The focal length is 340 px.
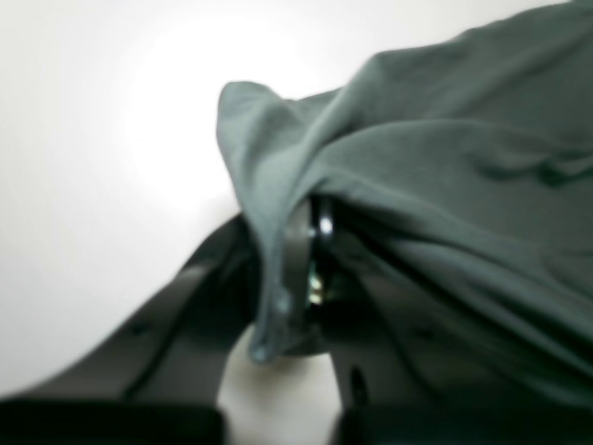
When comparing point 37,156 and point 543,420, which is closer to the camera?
point 543,420

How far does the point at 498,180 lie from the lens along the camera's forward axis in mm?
181

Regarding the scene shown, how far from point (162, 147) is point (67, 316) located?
11.0 centimetres

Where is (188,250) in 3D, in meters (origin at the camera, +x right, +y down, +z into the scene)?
(-0.064, 0.016, 0.195)

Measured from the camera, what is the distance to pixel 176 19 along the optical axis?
20.8 cm

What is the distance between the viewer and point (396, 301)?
72mm

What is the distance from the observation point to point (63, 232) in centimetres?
18.5

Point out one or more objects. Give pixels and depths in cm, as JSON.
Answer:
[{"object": "table", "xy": [34, 154], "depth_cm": 18.6}, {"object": "t-shirt", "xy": [498, 185], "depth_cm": 18.1}]

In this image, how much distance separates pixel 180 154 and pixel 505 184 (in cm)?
18.2

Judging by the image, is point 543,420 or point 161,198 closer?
point 543,420

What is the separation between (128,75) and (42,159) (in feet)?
0.230

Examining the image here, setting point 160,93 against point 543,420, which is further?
point 160,93

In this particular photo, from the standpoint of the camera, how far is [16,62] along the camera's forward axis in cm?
19.0

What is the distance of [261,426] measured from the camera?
0.630 feet

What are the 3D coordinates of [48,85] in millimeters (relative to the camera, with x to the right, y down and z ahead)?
(-147, -81, 192)

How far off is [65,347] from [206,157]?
133 mm

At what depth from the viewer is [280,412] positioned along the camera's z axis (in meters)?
0.195

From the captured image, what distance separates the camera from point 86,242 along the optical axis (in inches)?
7.33
